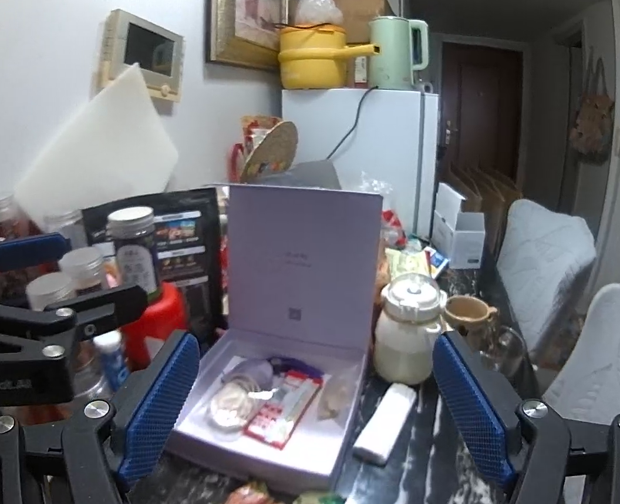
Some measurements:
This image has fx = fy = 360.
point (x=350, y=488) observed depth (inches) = 13.9
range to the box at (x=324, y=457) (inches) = 15.5
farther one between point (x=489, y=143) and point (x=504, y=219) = point (x=489, y=143)
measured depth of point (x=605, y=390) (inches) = 13.5
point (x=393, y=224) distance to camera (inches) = 35.5
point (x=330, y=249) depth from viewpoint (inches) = 19.2
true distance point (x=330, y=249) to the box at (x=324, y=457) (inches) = 10.7
